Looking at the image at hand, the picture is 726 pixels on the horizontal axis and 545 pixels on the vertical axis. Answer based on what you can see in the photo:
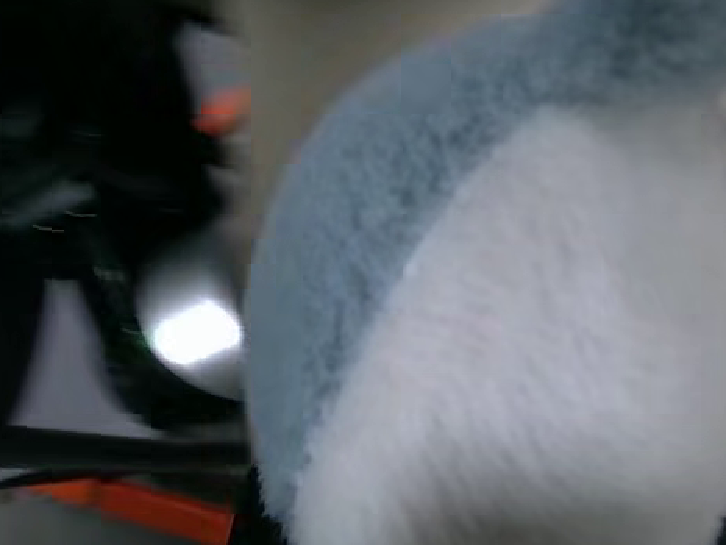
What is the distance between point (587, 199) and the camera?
2.01 inches

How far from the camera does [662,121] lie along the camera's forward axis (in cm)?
5.3

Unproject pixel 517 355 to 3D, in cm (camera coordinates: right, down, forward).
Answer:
(1.3, 0.7, 5.0)

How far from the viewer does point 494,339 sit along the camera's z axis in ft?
0.17

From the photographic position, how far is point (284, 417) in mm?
60

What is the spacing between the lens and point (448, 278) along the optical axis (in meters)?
0.05

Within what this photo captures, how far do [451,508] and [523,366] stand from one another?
0.01 metres

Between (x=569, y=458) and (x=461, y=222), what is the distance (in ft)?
0.07

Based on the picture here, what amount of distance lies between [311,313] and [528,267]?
0.069ft

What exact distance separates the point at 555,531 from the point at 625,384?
0.55 inches

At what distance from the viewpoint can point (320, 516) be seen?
0.06 metres

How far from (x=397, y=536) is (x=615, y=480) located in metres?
0.02

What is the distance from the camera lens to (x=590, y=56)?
0.05 m

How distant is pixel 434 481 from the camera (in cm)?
5.1

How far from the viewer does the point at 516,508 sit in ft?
0.17

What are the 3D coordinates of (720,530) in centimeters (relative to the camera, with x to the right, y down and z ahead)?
(3.9, 2.8, 6.4)

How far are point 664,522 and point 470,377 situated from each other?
23 millimetres

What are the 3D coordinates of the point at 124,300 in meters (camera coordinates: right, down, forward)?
(-0.114, 0.014, 0.301)
